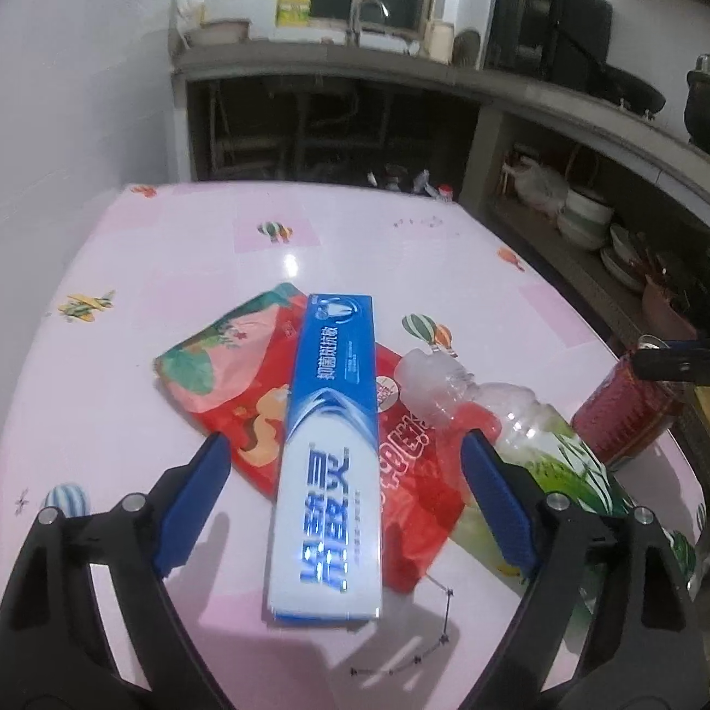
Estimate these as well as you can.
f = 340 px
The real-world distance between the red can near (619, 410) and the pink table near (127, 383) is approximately 33.6 centimetres.
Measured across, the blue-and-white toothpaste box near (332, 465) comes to 4.6 centimetres.
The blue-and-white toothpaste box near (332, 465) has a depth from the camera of 14.9 centimetres.
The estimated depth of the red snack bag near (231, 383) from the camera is 21.0 centimetres.
